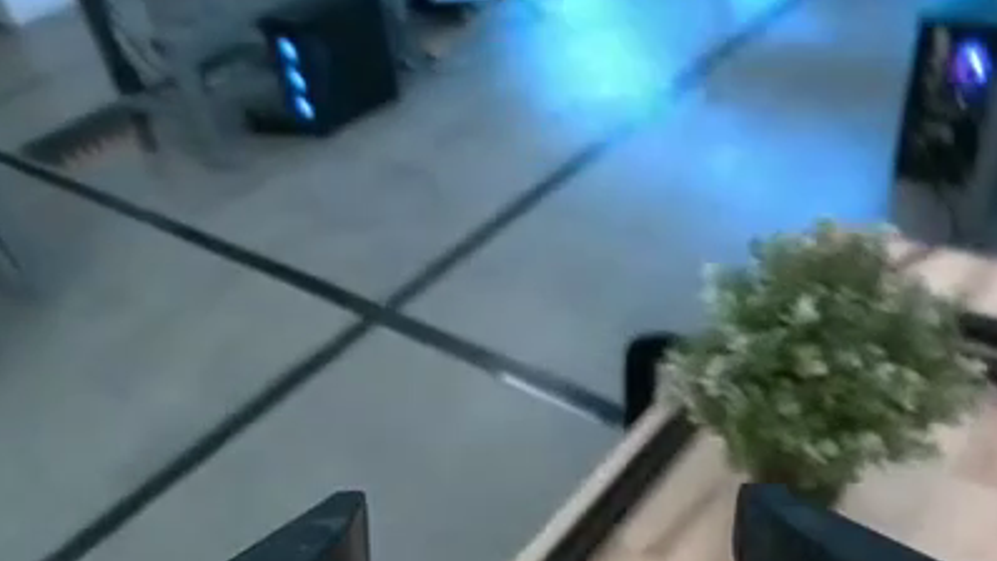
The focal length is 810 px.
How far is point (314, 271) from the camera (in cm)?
256.8
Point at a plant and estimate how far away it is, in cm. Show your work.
Position in the image: (825, 374)
Endpoints: (740, 269), (908, 457)
Size in pixels = sqrt((908 - 740)^2 + (457 - 269)^2) = 252 px
Real size: about 15.7 cm
Distance from the camera = focal length * real size / size in pixels = 810 * 15.7 / 252 = 50.5 cm
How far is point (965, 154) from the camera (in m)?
2.257
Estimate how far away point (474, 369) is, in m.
2.094
